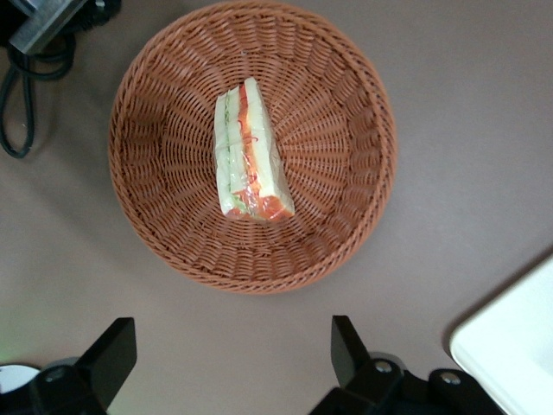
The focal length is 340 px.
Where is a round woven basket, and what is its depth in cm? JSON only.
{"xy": [346, 216], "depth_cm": 36.4}
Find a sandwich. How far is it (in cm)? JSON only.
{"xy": [251, 156], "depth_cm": 29.0}
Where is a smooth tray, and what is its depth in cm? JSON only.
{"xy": [510, 346], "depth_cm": 41.7}
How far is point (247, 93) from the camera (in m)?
0.33
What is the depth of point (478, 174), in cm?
38.1
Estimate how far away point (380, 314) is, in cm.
42.3
